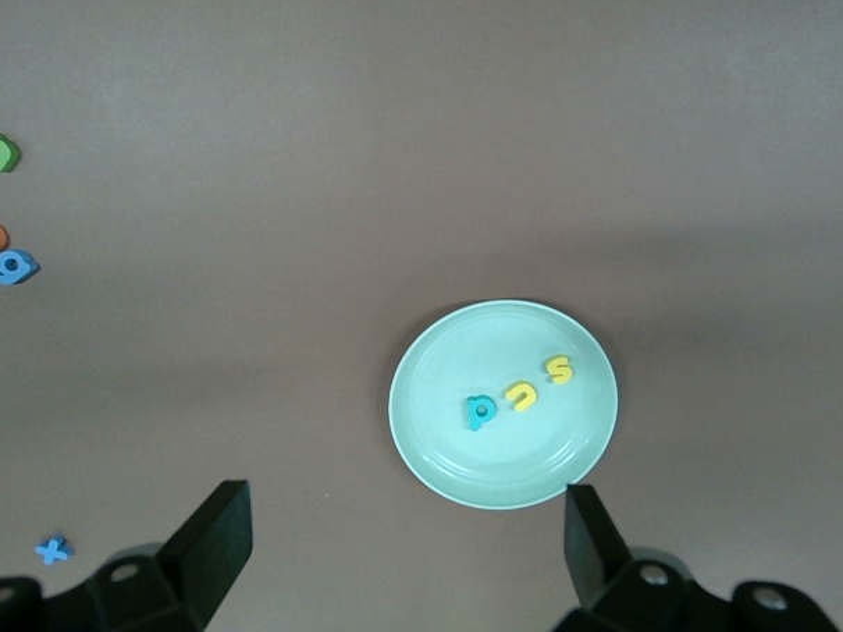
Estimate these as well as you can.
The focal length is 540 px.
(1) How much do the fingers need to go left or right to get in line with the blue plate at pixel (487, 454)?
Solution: Estimate: 50 millimetres right.
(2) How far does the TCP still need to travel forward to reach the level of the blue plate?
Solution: Around 322 millimetres to go.
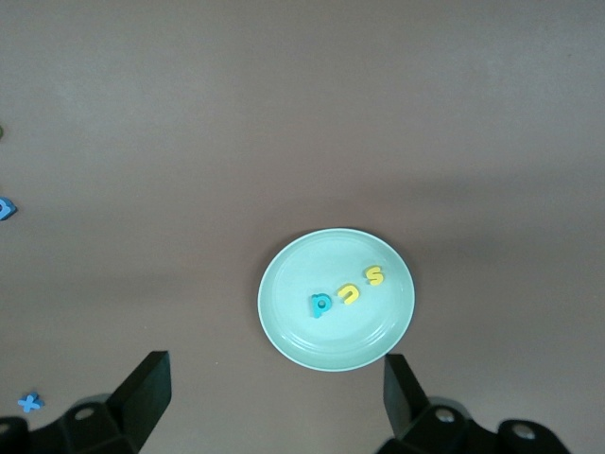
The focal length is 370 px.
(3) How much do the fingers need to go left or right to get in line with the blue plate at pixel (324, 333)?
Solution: Estimate: 41 millimetres right.
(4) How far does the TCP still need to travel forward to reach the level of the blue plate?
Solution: Around 319 millimetres to go.
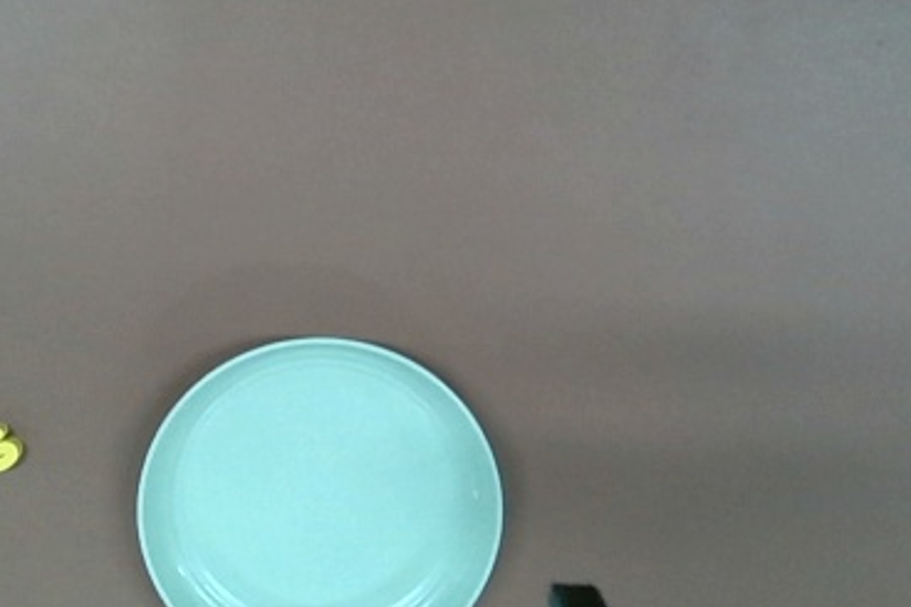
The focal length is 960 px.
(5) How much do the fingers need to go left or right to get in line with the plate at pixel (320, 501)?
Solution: Estimate: 3 millimetres right.
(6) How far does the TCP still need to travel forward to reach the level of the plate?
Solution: Around 363 millimetres to go.
